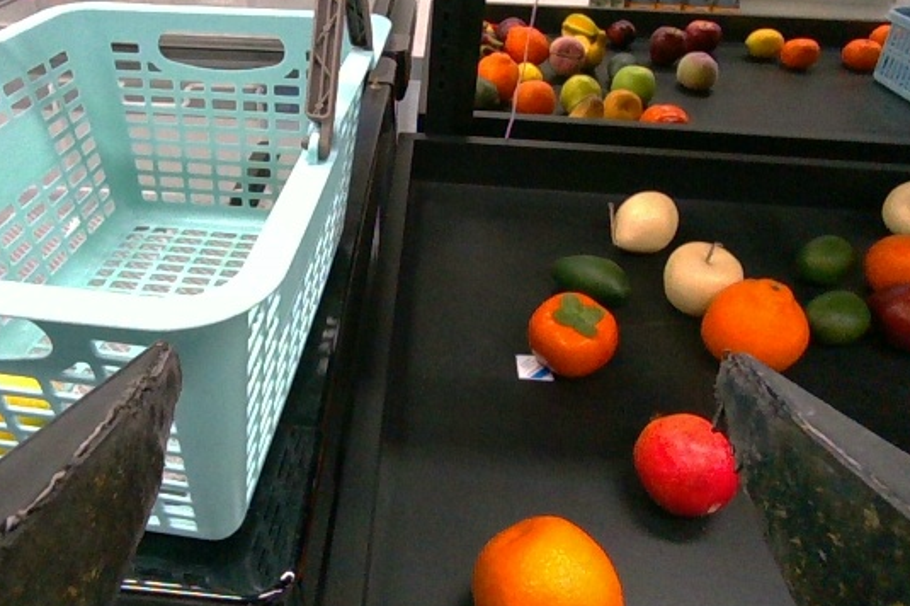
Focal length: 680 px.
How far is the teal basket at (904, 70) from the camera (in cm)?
145.2
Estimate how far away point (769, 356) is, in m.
0.66
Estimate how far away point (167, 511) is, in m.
0.33
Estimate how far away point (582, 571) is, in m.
0.43
